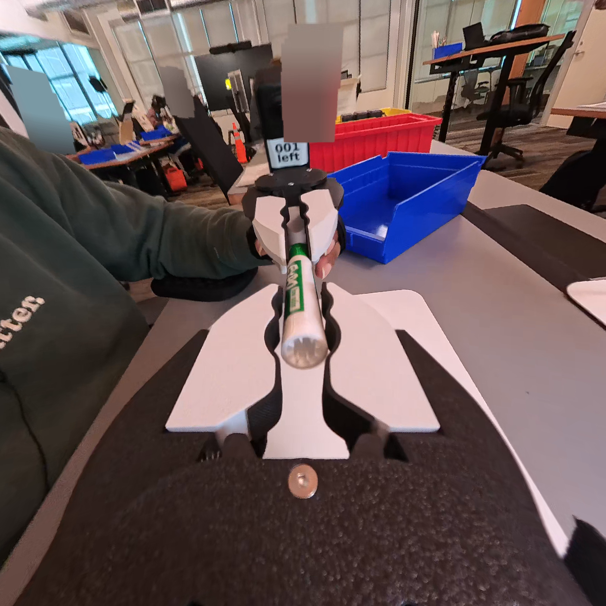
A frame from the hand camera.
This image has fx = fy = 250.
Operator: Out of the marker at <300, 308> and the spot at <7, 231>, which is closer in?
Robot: The marker at <300, 308>
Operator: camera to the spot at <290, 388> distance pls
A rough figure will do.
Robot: About 27 cm
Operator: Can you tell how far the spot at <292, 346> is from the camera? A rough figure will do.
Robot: About 10 cm
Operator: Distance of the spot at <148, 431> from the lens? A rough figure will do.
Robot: About 6 cm
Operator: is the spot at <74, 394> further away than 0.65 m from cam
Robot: Nope
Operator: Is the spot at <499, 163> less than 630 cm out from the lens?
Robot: Yep
